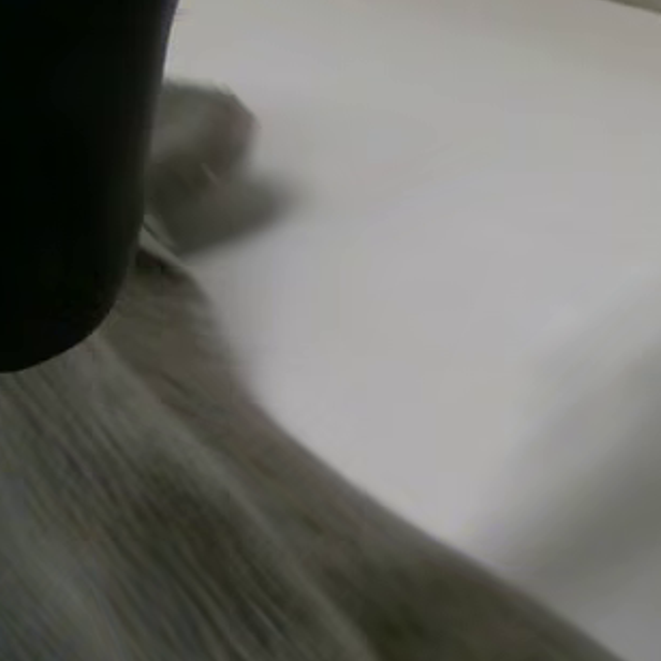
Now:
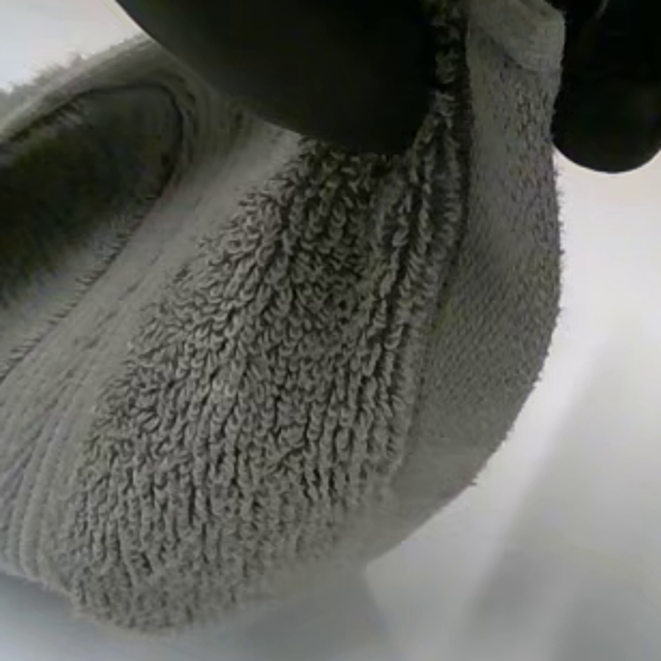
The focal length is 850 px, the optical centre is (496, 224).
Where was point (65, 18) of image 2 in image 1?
[501, 36]
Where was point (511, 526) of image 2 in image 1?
out of view
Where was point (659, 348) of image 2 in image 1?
out of view
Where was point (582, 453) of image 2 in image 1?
out of view
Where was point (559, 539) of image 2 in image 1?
out of view
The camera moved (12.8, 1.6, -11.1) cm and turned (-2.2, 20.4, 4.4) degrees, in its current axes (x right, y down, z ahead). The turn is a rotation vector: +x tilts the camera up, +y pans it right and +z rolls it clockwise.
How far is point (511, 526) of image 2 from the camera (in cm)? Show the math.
Match in image 1: out of view, so can't triangulate
Depth by eye ≈ 30.9 cm
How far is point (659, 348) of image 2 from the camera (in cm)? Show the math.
Match in image 1: out of view, so can't triangulate
Depth by eye ≈ 41.7 cm
